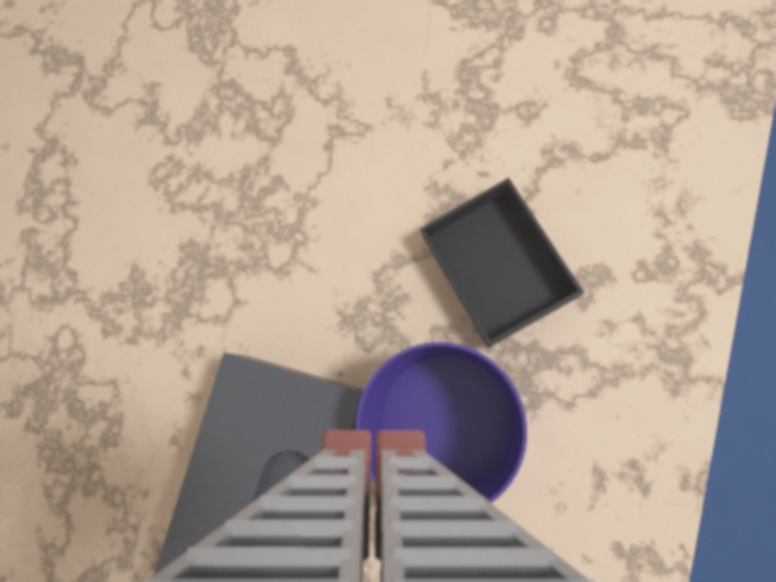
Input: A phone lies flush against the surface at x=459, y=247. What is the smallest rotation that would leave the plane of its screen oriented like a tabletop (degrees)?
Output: 0
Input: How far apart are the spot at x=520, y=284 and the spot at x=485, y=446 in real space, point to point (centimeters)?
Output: 11
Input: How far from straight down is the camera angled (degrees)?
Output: 14
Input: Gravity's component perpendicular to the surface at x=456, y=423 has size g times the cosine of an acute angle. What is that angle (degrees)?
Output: 0
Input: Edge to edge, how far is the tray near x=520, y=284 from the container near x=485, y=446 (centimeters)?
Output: 1
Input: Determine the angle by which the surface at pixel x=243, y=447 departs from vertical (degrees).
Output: 90
